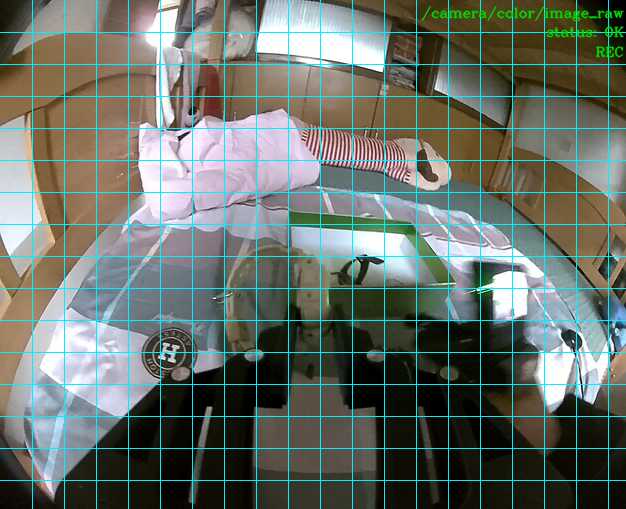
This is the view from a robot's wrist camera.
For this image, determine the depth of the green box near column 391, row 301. roughly 13.7in
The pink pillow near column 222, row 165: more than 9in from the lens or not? yes
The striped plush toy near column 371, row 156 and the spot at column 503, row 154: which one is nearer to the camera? the striped plush toy near column 371, row 156
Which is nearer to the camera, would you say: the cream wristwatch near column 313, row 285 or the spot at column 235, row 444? the spot at column 235, row 444
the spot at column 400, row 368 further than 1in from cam yes
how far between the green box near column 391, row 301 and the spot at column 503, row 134 roughly 69.8in
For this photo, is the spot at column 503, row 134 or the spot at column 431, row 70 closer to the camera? the spot at column 431, row 70
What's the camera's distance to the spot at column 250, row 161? roughly 23.3in
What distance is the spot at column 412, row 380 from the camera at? roughly 2.7in
